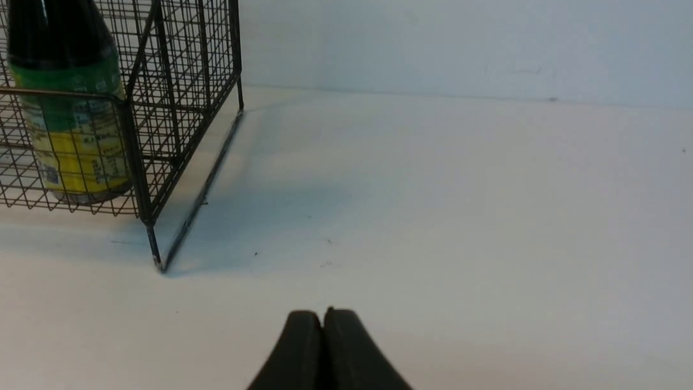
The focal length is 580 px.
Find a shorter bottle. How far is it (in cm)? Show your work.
Pixel: (70, 110)
Endpoints: (24, 88), (120, 71)
Apparent span = √((120 - 24)² + (88 - 71)²) = 97 px
Actual span ≈ 5.2 cm
Distance from the camera = focal length × actual span / apparent span = 580 × 5.2 / 97 = 31.1 cm
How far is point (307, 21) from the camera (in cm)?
55.6
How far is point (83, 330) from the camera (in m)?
0.330
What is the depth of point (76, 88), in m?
0.310
